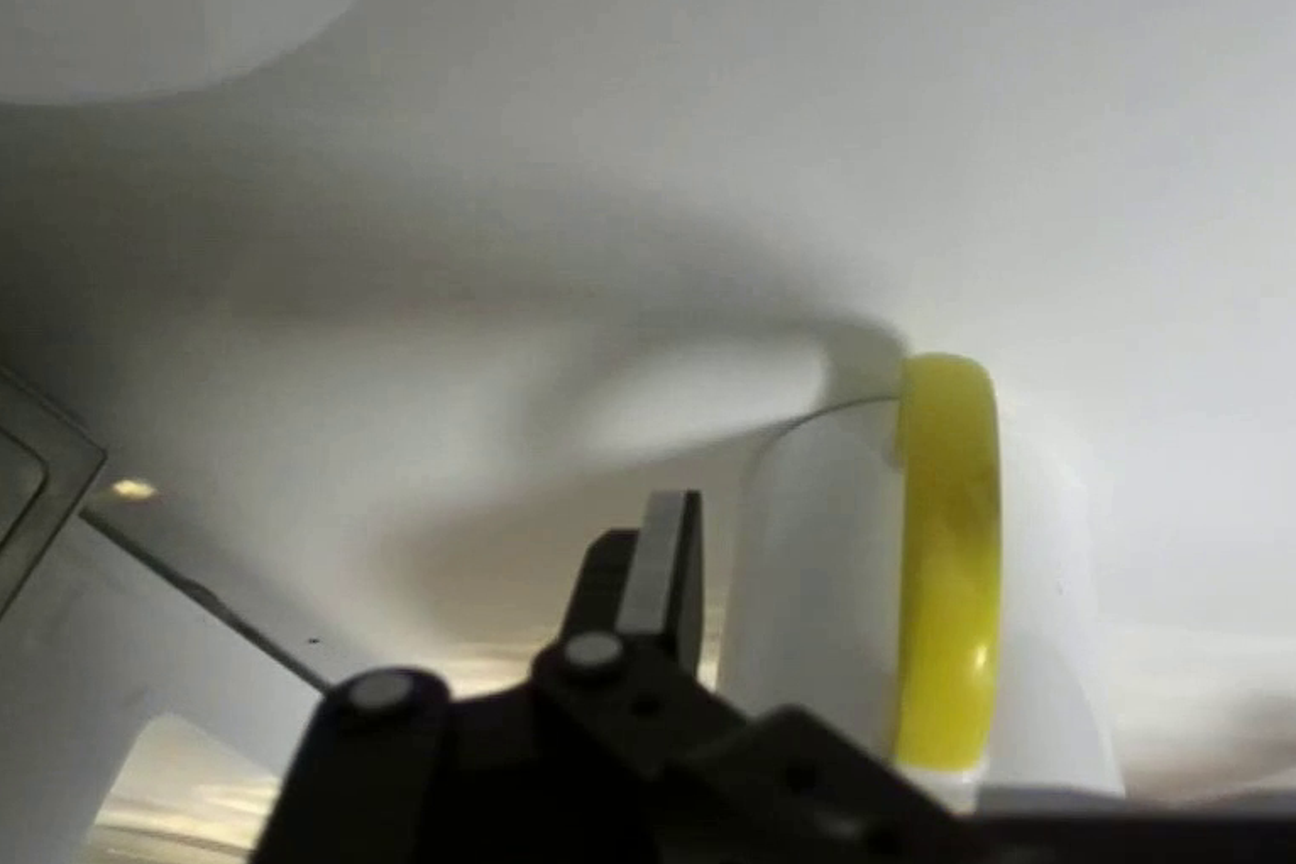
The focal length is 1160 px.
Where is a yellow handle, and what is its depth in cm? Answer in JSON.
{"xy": [950, 562], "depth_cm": 17.9}
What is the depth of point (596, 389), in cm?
25.3
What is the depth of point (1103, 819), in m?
0.09
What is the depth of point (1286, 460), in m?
0.25
